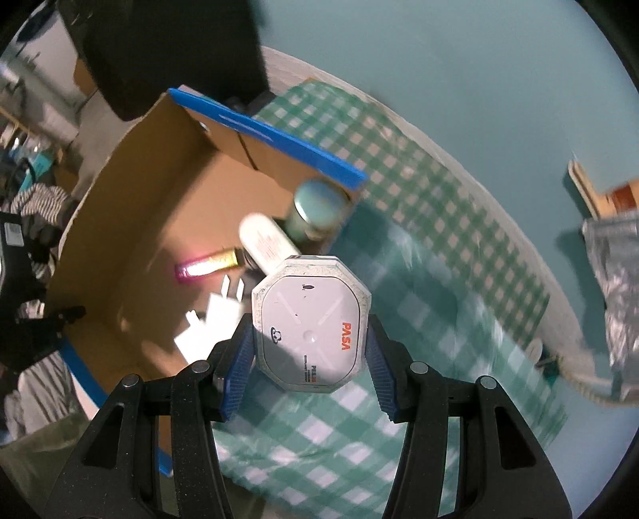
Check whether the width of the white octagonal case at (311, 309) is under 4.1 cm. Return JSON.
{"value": false}

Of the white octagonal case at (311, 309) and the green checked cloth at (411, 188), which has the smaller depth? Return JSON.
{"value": "white octagonal case"}

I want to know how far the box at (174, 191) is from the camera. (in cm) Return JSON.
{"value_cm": 28.1}

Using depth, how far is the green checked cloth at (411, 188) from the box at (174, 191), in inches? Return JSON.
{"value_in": 22.8}

